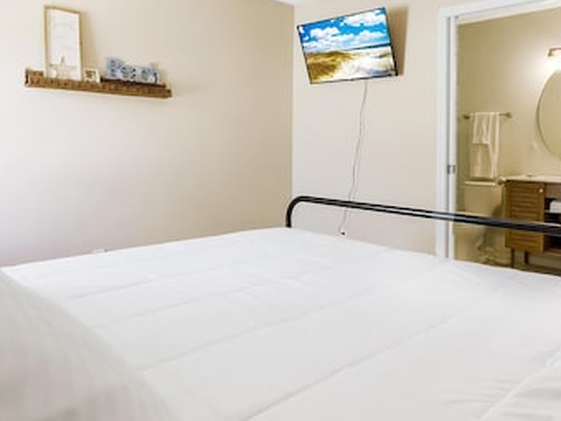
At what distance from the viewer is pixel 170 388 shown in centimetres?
93

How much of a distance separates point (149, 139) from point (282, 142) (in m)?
1.18

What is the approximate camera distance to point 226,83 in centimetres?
369

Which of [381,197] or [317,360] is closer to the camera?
[317,360]

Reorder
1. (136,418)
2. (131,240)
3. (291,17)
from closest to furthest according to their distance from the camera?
(136,418)
(131,240)
(291,17)

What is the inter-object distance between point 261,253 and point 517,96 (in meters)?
3.62

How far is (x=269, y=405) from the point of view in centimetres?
86

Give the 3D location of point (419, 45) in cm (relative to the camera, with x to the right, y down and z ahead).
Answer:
(97, -114, 327)

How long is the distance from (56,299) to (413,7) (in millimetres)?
2917

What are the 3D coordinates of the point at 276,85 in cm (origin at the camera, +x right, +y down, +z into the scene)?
(-2, -103, 401)

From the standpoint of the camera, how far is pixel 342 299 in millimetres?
1406

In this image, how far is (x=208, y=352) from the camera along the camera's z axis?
3.56 ft

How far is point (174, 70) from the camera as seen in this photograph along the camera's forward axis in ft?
11.1

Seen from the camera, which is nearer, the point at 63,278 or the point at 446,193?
the point at 63,278

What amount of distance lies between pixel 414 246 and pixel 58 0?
2.70 metres

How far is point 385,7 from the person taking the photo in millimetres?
3415

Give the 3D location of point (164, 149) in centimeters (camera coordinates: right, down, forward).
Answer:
(-77, -41, 339)

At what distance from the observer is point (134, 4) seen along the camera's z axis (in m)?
3.19

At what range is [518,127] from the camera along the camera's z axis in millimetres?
4483

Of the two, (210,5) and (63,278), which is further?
(210,5)

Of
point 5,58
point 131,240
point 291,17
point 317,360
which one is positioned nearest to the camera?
point 317,360

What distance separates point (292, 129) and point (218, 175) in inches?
33.2

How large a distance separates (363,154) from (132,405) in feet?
11.0
